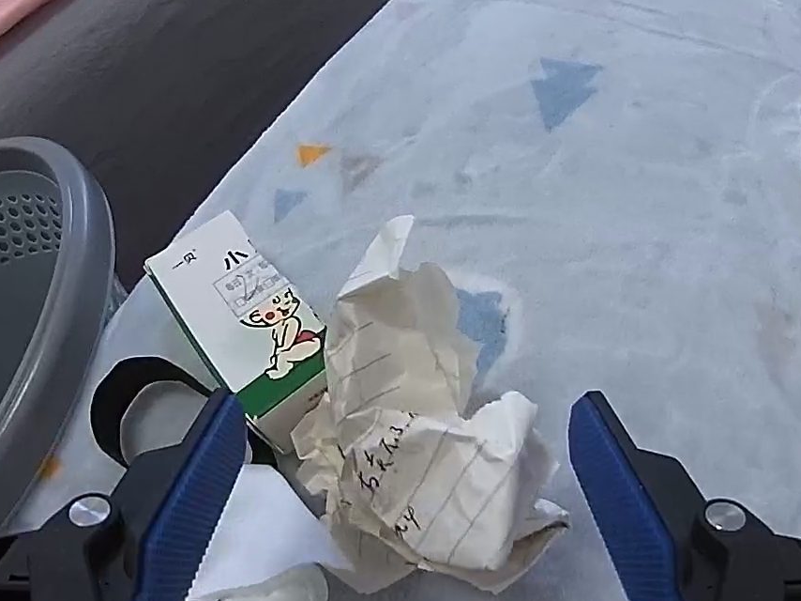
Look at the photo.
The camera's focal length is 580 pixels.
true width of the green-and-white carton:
0.036 meters
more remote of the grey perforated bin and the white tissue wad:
the grey perforated bin
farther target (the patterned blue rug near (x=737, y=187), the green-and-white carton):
the patterned blue rug
